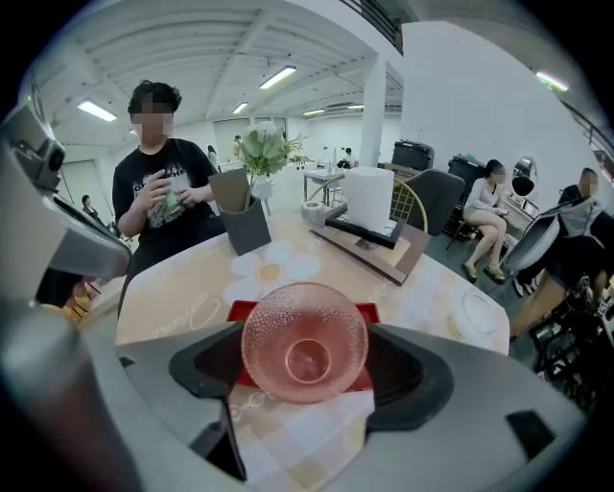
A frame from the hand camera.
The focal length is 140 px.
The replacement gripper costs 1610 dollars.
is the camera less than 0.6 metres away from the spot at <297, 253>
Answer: yes
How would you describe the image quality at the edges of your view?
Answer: The edges are dark and distorted, as with a fisheye lens.
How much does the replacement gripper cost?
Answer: The replacement gripper costs 1610 dollars.
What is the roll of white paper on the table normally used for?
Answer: Wiping and drying things
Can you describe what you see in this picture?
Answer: My gripper is at a pinkish, textured glass bowl over a table with a flower-patterned cloth, while a person in a black T-shirt stands across the table and other people sit in the large white room behind.
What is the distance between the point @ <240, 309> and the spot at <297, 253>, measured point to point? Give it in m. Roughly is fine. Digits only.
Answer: 0.15
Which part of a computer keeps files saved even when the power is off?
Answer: The storage drive
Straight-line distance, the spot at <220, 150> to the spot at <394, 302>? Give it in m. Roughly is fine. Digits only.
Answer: 5.64
